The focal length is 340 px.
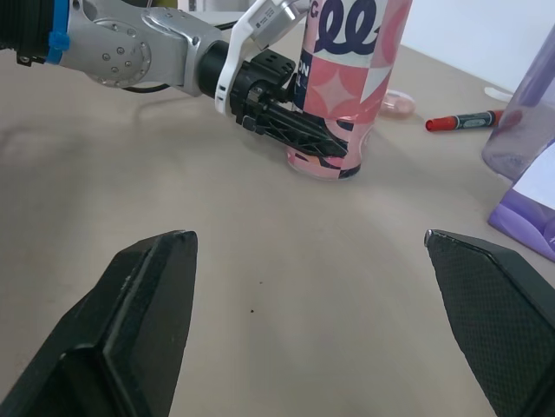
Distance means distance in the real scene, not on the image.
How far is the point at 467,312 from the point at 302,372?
9.9cm

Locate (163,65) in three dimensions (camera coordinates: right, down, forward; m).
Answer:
(-0.095, -0.118, 0.278)

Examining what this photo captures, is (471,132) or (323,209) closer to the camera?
(323,209)

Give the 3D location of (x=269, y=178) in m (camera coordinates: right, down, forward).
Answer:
(-0.008, -0.024, 0.274)

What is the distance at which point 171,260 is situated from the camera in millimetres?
75

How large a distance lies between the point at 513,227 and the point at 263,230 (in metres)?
0.192

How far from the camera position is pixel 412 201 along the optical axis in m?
0.275

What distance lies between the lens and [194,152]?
0.952ft

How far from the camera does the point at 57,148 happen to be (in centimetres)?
26.5

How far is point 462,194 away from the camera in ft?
0.969

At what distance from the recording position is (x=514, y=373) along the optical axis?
64 mm

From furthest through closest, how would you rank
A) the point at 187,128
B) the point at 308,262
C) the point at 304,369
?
1. the point at 187,128
2. the point at 308,262
3. the point at 304,369

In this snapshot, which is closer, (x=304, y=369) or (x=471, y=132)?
(x=304, y=369)

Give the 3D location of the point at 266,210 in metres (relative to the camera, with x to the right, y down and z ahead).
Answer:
(-0.009, 0.001, 0.244)

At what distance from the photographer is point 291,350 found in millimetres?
166

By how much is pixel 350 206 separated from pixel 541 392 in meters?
0.203

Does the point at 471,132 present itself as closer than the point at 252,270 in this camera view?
No

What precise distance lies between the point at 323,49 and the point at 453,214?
0.163 metres

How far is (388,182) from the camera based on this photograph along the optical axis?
29.2 centimetres

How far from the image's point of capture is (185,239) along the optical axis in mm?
86

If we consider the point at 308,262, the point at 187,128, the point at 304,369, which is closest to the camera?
the point at 304,369

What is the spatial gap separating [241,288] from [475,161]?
29.1 centimetres

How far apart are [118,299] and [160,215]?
17.4 cm
